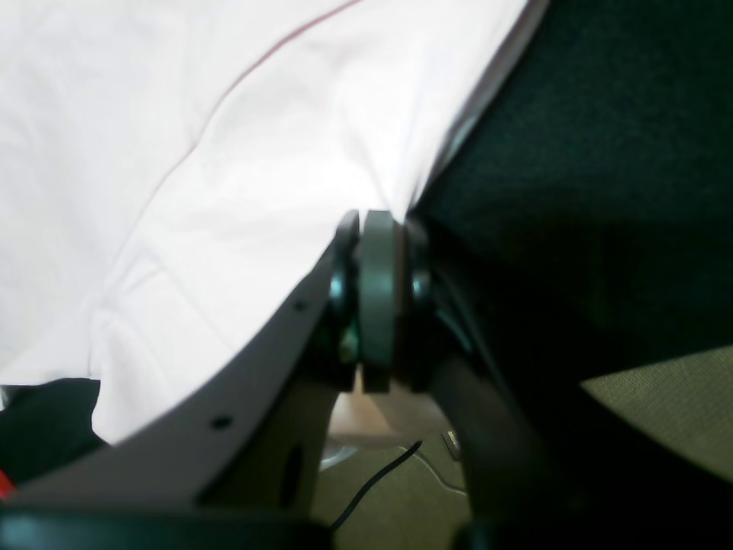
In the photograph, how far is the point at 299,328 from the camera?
3.09 inches

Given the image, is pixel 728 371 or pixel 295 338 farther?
pixel 728 371

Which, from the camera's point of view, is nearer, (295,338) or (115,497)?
(115,497)

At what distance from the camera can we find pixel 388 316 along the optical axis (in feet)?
0.29

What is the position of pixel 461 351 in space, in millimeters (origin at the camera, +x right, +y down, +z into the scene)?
(18, 14, 77)

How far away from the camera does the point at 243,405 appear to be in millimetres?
62

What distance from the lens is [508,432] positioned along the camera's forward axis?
6.1 centimetres

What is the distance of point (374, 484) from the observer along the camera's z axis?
1048mm

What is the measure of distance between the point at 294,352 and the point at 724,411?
3.070ft

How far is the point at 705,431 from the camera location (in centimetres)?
72.5

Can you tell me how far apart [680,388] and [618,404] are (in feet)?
0.36

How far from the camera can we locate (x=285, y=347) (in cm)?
7.4

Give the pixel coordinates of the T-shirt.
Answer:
[131,153]

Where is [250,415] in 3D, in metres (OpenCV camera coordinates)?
(-0.016, 0.020, 0.060)

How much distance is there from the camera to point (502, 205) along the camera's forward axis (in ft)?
0.37

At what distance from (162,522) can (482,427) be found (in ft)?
0.16

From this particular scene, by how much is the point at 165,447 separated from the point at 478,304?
55 mm
